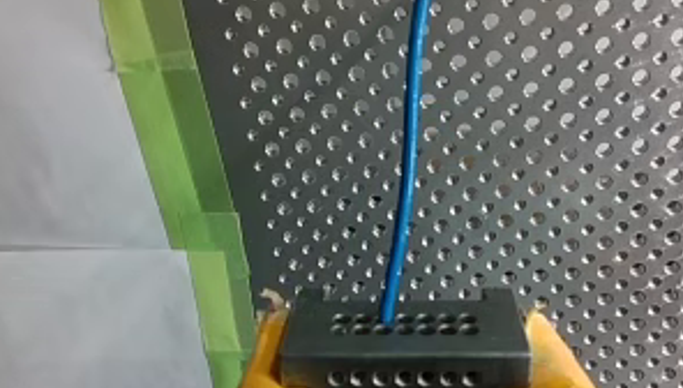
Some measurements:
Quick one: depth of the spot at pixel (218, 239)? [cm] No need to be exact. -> Close to 47 centimeters.
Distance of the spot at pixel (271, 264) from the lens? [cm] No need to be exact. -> Looks like 47 centimeters.
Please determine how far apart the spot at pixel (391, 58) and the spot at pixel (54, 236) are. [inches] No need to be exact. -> Best guess: 10 inches.
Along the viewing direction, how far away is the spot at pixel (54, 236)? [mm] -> About 494 millimeters.
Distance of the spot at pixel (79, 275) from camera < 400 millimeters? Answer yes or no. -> No.
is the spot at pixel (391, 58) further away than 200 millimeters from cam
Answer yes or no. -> Yes.
